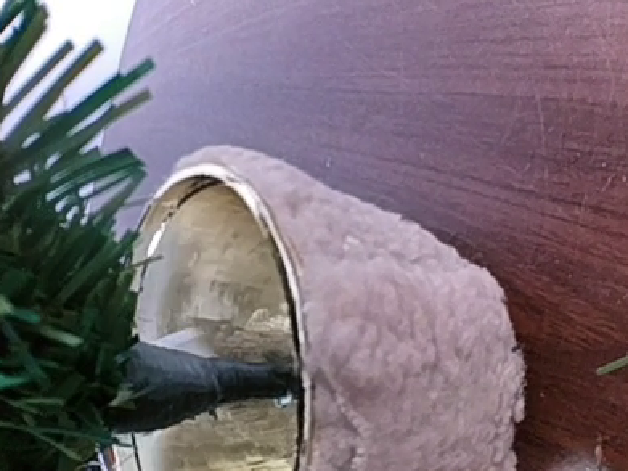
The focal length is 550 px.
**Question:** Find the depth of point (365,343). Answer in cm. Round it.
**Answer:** Point (365,343) has a depth from the camera of 9 centimeters.

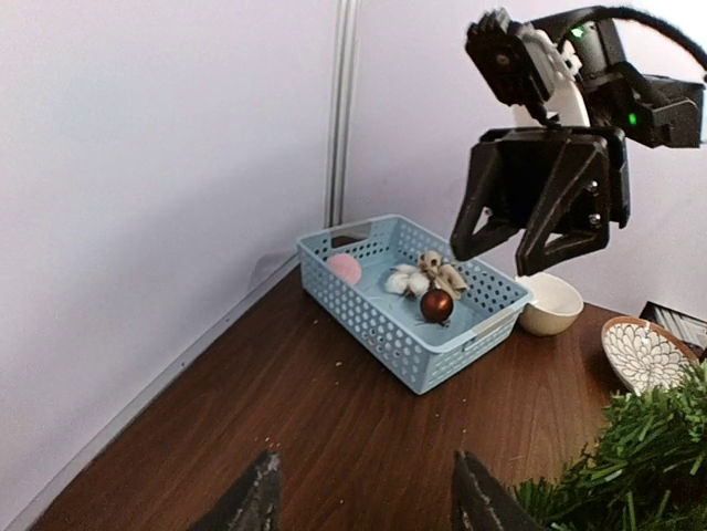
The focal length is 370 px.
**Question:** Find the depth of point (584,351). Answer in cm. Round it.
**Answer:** Point (584,351) has a depth from the camera of 50 centimeters.

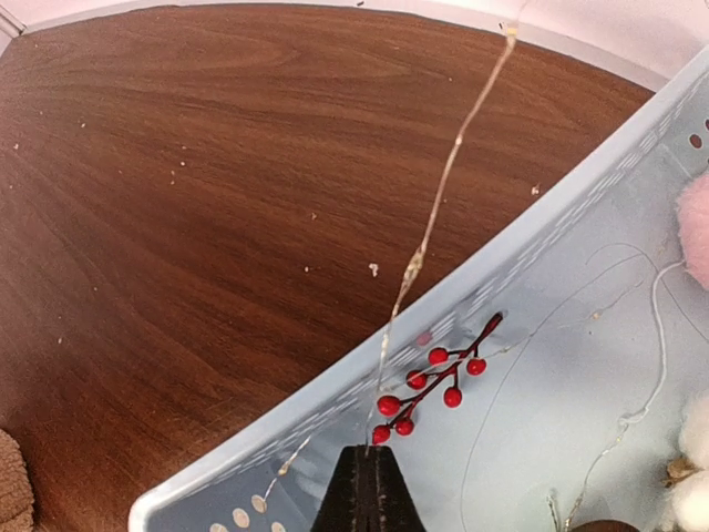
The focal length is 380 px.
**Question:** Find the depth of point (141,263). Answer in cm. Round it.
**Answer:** Point (141,263) has a depth from the camera of 20 centimeters.

